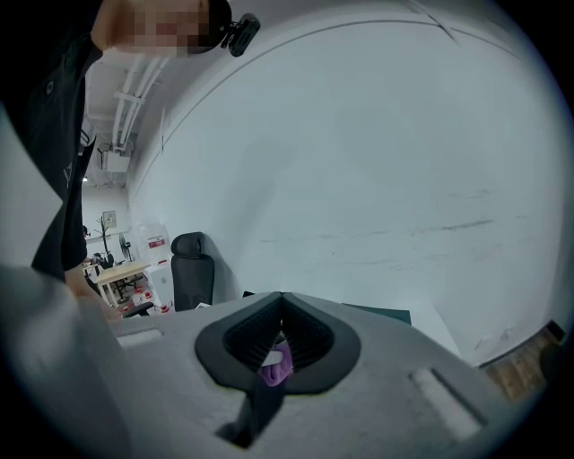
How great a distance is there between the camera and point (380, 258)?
421mm

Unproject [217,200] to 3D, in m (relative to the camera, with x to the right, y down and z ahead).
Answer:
(-0.389, -0.156, 0.736)

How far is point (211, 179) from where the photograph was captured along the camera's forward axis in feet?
2.430

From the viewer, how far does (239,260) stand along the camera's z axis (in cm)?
72.0

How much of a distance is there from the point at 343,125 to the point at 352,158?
13.7 cm

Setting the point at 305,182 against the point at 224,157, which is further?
the point at 224,157

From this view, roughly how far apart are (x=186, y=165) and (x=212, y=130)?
357 mm

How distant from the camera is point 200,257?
2.522 ft

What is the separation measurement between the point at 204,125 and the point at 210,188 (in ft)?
1.576

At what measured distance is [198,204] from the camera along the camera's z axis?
82.9 cm

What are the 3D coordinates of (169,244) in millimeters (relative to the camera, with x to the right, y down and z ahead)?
(-1263, 191, 1231)

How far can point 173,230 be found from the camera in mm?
1086

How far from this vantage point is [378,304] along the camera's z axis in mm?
435

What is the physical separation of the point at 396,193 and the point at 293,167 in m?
0.393

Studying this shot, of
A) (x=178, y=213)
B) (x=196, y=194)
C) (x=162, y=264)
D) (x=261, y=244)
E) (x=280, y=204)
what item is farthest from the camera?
(x=162, y=264)

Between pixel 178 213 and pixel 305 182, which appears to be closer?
pixel 305 182

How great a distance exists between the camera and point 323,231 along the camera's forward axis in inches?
19.81

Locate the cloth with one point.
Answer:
(278, 368)
